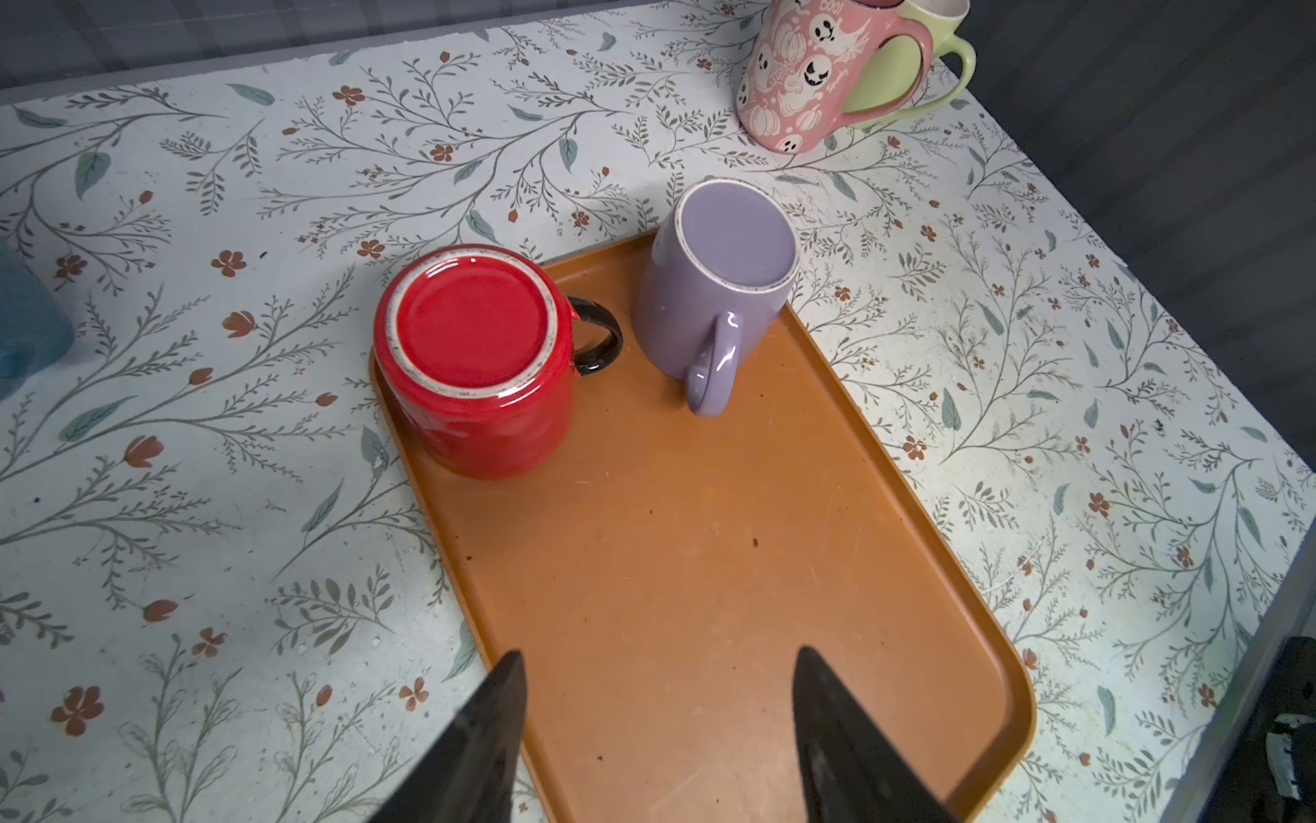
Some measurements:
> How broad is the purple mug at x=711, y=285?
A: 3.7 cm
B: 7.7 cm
B: 7.7 cm
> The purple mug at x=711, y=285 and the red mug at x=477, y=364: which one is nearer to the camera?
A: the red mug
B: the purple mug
A: the red mug
